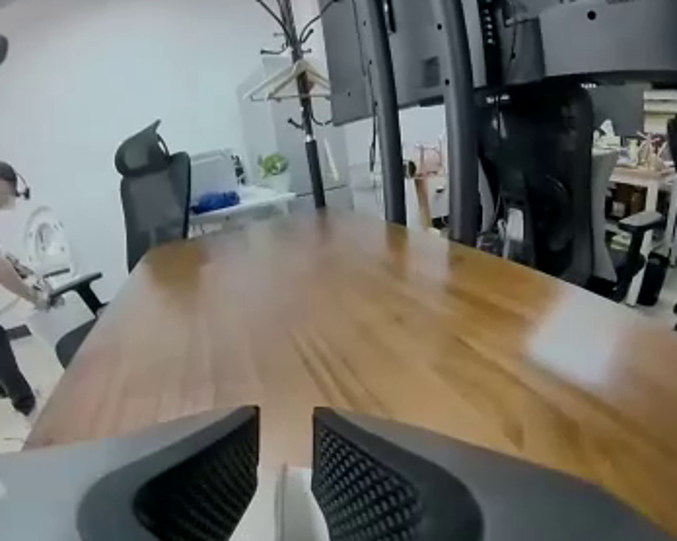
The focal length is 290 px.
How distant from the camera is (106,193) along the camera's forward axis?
1.824 m

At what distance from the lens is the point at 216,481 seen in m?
0.075

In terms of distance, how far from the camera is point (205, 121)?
6.480ft

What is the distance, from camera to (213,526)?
71 millimetres

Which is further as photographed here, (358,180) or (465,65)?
(358,180)

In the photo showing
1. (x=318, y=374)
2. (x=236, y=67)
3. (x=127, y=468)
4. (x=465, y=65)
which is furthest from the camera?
(x=236, y=67)

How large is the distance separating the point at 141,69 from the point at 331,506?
2704 mm

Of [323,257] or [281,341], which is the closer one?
[281,341]

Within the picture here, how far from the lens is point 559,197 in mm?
810

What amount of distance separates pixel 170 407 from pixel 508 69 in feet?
2.155

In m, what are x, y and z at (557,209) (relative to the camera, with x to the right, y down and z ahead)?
(0.689, -0.190, 0.829)

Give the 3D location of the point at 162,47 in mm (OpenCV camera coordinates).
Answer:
(-1281, -1740, 1685)

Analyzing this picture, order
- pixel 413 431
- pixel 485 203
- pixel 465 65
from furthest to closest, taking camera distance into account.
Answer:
pixel 485 203, pixel 465 65, pixel 413 431

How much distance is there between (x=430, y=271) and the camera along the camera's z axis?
0.396 meters

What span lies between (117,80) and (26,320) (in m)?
2.080

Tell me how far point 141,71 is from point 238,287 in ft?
7.858

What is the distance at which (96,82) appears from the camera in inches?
61.40

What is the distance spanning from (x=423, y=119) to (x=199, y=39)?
1.787 metres

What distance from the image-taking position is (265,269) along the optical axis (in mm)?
476

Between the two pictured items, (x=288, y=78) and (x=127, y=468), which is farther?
(x=288, y=78)

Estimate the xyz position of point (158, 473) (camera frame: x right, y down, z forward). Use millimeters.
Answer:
(-42, 50, 54)

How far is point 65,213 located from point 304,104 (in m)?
2.130

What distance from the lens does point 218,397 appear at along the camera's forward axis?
0.689 feet
